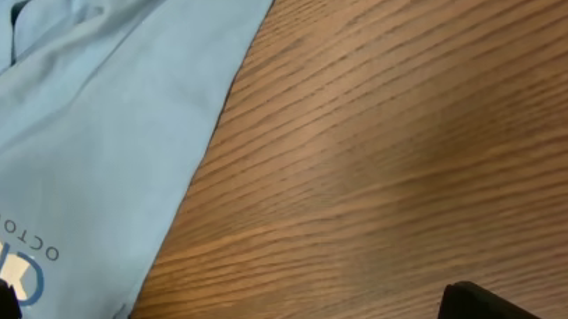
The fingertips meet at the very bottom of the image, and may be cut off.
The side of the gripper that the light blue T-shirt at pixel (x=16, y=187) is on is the left.
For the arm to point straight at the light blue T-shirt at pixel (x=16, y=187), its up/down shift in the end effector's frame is 15.4 cm down.
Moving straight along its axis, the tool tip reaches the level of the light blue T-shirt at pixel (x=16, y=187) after 30.6 cm.
